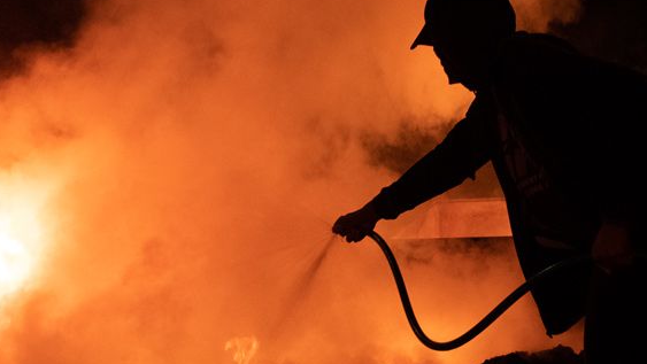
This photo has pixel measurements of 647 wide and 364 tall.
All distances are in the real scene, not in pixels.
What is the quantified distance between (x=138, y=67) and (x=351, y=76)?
59.4 inches

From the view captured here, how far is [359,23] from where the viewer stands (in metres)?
7.22

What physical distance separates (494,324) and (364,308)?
2.86 feet

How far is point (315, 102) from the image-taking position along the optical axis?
7029 mm

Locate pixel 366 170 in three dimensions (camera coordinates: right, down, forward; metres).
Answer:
(0.30, -0.08, 7.17)

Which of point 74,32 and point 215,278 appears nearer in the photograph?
point 215,278

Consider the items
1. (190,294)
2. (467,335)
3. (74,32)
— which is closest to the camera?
(467,335)

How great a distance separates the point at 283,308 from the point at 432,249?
5.40ft

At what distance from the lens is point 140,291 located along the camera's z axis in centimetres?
587

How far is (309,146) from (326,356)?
4.85 feet

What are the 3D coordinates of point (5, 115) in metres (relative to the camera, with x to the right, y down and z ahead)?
(-2.12, -0.44, 6.81)

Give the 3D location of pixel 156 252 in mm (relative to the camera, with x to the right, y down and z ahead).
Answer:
(-978, 411, 6011)

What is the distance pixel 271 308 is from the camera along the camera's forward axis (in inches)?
235

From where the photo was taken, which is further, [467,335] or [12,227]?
[12,227]

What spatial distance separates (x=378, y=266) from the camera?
683 cm

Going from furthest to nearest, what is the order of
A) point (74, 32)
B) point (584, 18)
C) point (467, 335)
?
point (584, 18) > point (74, 32) > point (467, 335)

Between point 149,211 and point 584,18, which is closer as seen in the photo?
point 149,211

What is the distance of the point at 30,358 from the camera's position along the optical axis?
18.4ft

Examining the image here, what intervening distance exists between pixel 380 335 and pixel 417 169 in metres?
3.41

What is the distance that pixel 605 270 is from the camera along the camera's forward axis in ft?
8.17

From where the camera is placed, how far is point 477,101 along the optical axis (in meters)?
3.09

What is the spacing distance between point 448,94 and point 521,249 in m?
4.92

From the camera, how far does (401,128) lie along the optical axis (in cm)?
763
